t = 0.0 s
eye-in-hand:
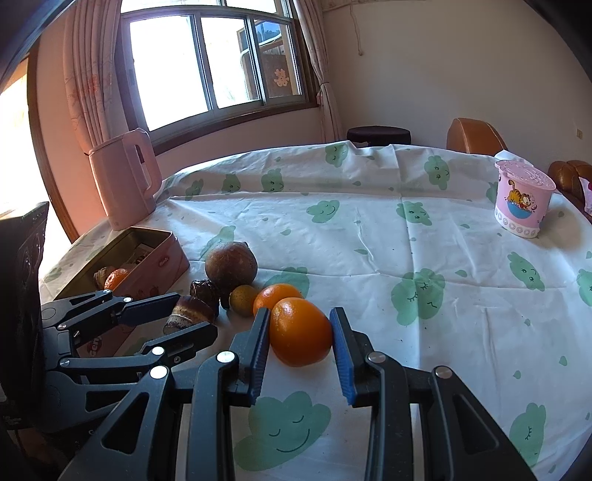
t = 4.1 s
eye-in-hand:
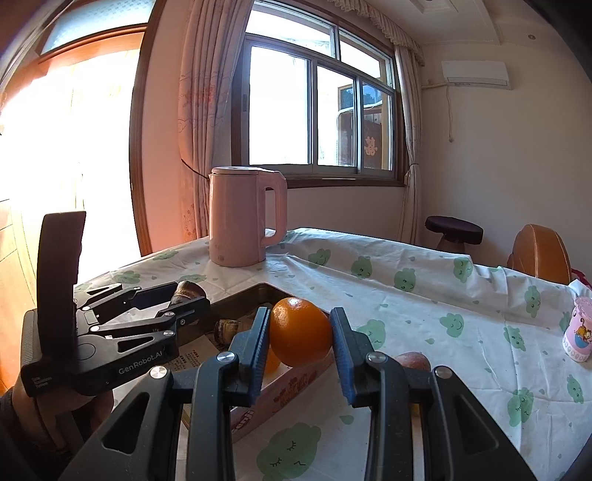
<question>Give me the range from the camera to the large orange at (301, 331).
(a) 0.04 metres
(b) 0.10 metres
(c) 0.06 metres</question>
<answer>b</answer>
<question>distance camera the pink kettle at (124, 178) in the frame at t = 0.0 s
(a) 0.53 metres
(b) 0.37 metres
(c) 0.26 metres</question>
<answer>b</answer>
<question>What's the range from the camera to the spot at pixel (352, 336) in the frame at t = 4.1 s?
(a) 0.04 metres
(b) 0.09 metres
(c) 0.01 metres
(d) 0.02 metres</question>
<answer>b</answer>
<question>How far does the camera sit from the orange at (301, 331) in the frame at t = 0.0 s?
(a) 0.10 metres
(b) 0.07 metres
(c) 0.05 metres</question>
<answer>a</answer>
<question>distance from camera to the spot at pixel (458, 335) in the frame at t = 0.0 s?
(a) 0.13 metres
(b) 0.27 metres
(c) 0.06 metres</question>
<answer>a</answer>
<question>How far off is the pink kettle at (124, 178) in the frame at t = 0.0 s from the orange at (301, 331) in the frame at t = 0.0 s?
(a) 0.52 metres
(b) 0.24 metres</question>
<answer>a</answer>
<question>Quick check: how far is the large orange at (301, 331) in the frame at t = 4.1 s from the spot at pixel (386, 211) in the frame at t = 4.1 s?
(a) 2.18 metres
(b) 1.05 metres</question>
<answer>a</answer>
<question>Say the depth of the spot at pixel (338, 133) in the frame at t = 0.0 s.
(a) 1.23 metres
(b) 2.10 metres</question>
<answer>b</answer>
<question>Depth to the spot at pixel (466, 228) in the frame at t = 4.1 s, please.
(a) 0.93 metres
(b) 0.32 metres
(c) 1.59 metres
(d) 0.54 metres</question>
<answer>c</answer>
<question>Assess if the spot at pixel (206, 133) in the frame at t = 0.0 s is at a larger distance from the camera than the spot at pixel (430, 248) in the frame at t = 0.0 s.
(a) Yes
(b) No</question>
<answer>a</answer>
